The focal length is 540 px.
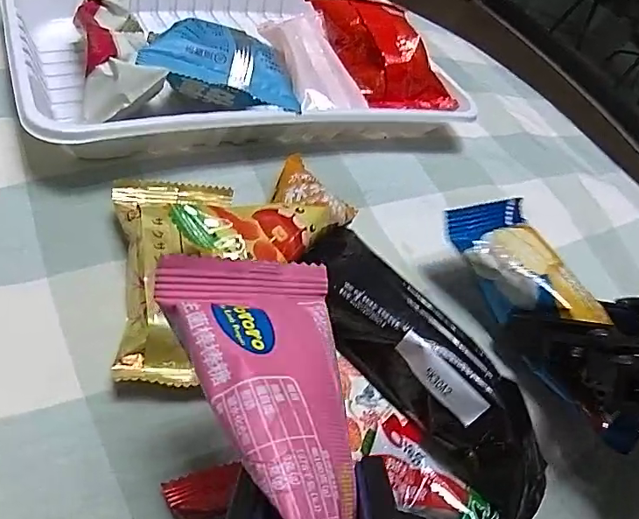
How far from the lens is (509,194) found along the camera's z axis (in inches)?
13.75

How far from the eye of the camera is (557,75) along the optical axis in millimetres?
2160

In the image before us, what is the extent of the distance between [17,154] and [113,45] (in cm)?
7.3

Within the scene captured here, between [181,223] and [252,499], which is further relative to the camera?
[181,223]

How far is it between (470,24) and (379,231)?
2.20 metres

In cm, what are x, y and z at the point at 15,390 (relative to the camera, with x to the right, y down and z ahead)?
(-10.6, 4.3, 16.4)

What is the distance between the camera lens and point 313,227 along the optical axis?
217 mm

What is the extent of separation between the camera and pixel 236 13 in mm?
400

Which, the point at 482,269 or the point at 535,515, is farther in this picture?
the point at 482,269

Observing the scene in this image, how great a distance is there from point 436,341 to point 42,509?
152 mm

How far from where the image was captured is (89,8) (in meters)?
0.29

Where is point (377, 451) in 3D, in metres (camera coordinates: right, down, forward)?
(0.021, 0.067, 0.181)

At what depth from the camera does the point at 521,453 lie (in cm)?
18.3

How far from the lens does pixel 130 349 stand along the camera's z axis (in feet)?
0.59

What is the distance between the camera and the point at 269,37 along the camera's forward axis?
357 mm

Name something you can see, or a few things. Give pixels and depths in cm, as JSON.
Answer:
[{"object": "white tray", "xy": [38, 117], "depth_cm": 20.9}, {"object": "long pink snack packet", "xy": [268, 390], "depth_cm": 10.5}, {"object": "blue packet", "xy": [214, 71], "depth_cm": 25.3}, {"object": "red packet", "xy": [381, 52], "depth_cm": 34.1}, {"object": "black packet", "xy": [416, 362], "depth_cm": 20.0}]

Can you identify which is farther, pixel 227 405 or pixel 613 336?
pixel 613 336

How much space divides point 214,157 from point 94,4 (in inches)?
5.52
